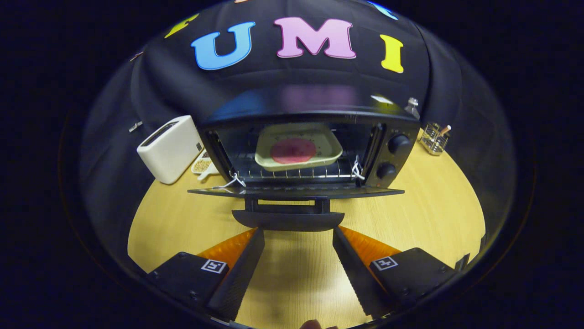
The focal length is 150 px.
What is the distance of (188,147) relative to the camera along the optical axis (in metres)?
0.364

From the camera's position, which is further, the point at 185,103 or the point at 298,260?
the point at 185,103

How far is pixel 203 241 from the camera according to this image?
0.664ft

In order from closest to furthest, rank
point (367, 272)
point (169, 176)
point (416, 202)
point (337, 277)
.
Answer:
point (367, 272) → point (337, 277) → point (416, 202) → point (169, 176)

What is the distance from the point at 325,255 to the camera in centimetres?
19.0

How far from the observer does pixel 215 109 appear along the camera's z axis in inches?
24.47

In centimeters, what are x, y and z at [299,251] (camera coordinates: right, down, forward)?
(0.5, 14.3, 19.9)

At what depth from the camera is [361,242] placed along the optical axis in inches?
4.09

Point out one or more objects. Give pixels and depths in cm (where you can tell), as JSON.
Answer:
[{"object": "wire holder", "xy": [435, 139]}, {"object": "light wooden desk", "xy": [433, 214]}, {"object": "wire rack", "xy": [292, 174]}, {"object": "oven door", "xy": [296, 192]}, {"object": "toaster oven", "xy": [301, 145], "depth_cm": 26.9}, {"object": "small bottle", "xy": [412, 107], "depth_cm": 30.6}]

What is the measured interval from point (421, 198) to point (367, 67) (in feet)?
2.368

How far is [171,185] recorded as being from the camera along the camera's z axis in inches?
12.71

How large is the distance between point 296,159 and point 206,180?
0.780 ft

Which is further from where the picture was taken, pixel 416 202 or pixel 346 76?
pixel 346 76

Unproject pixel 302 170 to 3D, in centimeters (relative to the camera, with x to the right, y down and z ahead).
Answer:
(1.1, 0.0, 26.0)

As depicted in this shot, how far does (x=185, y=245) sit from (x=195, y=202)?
117 mm

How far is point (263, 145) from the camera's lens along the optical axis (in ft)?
0.907

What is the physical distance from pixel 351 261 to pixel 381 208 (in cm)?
20.0

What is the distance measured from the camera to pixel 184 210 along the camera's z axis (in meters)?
0.255
